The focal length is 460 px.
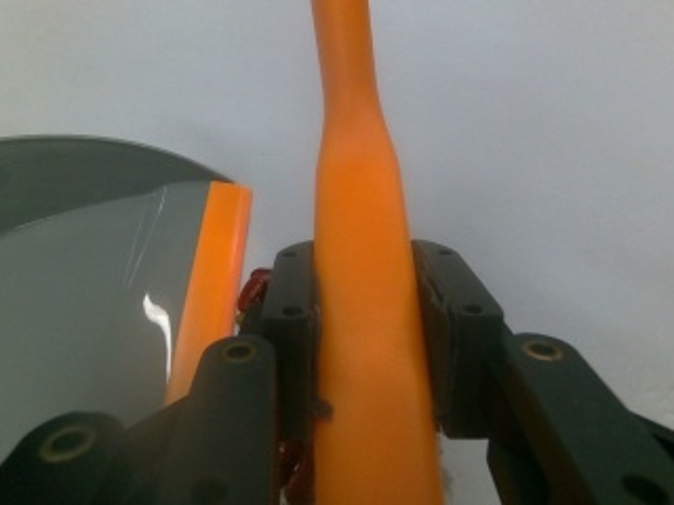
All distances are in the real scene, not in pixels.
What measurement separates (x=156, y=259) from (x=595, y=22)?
264mm

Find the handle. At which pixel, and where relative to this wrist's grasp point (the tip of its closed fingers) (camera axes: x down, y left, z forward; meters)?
(363,316), offset (0.006, 0.001, -0.025)

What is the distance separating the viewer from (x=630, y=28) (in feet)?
0.834

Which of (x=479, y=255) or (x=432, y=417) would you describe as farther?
(x=479, y=255)

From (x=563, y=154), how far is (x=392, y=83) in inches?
3.43

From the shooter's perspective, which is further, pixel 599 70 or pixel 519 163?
pixel 599 70

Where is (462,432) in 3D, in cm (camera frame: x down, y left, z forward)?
(3.1, -2.1, 7.8)

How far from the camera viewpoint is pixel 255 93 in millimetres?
225

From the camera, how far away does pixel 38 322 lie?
15.9cm

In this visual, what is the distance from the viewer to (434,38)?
249 millimetres

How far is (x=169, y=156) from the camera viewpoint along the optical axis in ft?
0.649

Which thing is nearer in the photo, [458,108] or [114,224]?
[114,224]

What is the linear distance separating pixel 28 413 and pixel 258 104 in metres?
0.159

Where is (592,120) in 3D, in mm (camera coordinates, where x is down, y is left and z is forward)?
(-62, -120, 216)

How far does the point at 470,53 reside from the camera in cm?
24.2

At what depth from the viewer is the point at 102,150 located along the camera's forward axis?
18.3 centimetres

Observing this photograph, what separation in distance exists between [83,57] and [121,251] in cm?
13.4

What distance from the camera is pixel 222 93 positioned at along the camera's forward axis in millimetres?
225
